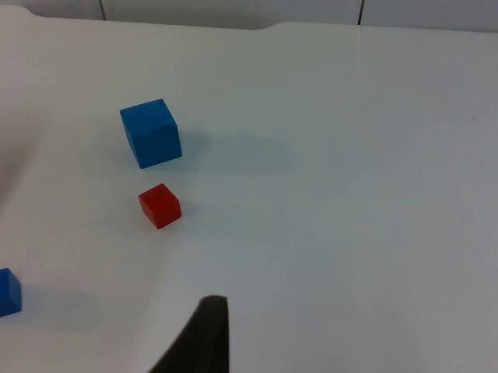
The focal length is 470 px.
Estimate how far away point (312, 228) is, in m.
0.473
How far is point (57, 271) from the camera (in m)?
0.444
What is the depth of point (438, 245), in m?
0.458
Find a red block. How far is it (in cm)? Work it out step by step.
Position in the image: (159, 205)
Opposite edges: (151, 188), (170, 223)
Apparent size = √((170 − 151)² + (223 − 188)²) = 40 px
Physical size ≈ 4.0 cm
Depth = focal length × physical size ÷ apparent size = 470 × 4.0 ÷ 40 = 47.0 cm
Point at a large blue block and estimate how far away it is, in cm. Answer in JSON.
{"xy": [152, 132], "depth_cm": 49.5}
